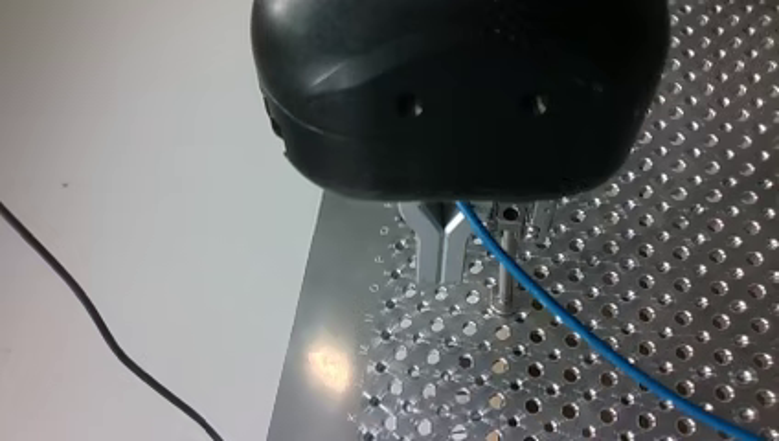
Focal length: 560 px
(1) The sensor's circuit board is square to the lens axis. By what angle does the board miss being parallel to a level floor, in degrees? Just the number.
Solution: 28
